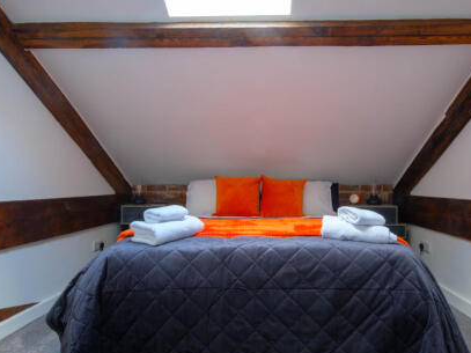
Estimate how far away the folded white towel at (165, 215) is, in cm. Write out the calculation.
Endpoints: (143, 217), (188, 211)
Physical size: about 26.1 cm
Apparent size = sqrt((188 - 143)^2 + (217 - 211)^2) = 45 px
Focal length: about 230 px
Depth = focal length * physical size / apparent size = 230 * 26.1 / 45 = 133.4 cm
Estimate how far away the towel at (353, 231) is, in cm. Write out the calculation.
Endpoints: (321, 225), (396, 236)
Physical size: about 41.9 cm
Apparent size = sqrt((396 - 321)^2 + (236 - 225)^2) = 76 px
Depth = focal length * physical size / apparent size = 230 * 41.9 / 76 = 126.8 cm
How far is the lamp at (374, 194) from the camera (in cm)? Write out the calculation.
Endpoints: (374, 184), (374, 205)
Physical size: about 20.9 cm
Apparent size = 205 - 184 = 21 px
Depth = focal length * physical size / apparent size = 230 * 20.9 / 21 = 228.9 cm
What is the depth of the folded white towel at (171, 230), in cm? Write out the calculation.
Endpoints: (132, 236), (203, 228)
Physical size: about 39.9 cm
Apparent size = sqrt((203 - 132)^2 + (236 - 228)^2) = 71 px
Depth = focal length * physical size / apparent size = 230 * 39.9 / 71 = 129.3 cm
